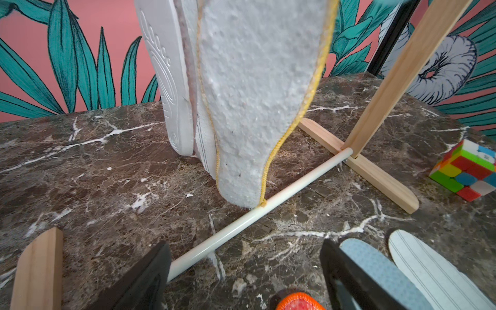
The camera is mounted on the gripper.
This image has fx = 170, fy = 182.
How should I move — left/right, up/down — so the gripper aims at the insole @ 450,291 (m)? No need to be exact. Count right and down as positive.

[0.23, 0.13]

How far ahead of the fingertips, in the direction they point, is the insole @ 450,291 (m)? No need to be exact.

0.04

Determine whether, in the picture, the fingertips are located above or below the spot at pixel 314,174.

below

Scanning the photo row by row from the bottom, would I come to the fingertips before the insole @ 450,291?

no

